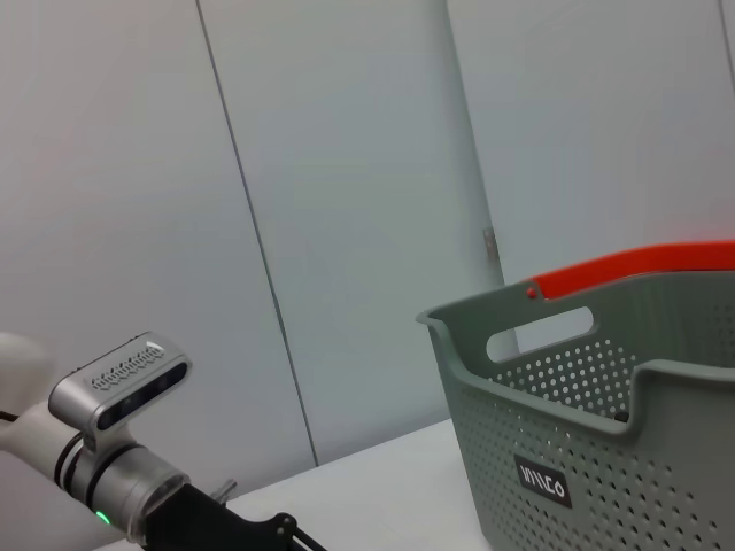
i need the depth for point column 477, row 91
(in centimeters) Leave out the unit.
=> 87.3
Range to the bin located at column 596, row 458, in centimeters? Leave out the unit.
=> 36.9
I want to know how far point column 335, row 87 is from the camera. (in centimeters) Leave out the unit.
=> 86.3
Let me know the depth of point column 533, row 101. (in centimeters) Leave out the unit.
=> 78.5
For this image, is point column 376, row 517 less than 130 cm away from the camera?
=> yes
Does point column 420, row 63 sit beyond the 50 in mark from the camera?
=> no
